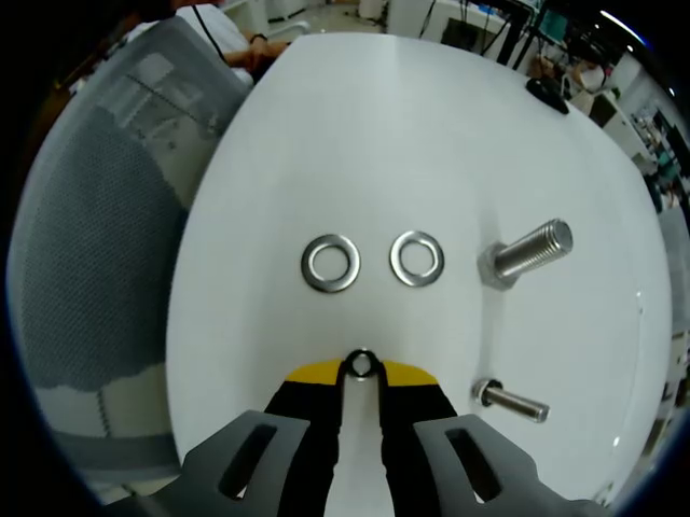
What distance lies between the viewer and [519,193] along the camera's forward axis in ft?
0.502

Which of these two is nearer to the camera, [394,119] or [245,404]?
[245,404]

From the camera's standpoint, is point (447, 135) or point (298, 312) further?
point (447, 135)

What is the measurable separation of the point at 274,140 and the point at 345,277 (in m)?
0.134

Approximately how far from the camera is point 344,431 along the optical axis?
0.359 ft

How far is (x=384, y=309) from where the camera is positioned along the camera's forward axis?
0.426ft

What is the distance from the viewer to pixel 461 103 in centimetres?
18.5

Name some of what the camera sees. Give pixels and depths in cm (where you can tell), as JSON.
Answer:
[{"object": "grey chair", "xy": [97, 269]}, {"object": "small upright bolt", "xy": [514, 403], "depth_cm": 7.6}, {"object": "small washer", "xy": [362, 362], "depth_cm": 12.1}, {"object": "large upright bolt", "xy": [524, 253], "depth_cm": 9.7}]

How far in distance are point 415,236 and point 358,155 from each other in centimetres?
7.6

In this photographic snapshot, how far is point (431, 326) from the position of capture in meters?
0.126

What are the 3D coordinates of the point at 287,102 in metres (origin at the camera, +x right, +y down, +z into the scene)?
(-0.066, -0.164, 0.185)

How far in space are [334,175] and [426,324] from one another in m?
0.118

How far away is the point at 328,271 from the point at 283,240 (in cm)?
3.7

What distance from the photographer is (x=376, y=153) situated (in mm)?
161

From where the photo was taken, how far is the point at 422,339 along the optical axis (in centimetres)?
12.5

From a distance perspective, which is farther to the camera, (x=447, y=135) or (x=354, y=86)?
(x=354, y=86)

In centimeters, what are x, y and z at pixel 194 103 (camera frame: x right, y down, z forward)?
(-18.3, -18.5, 16.7)

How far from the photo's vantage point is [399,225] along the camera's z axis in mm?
144
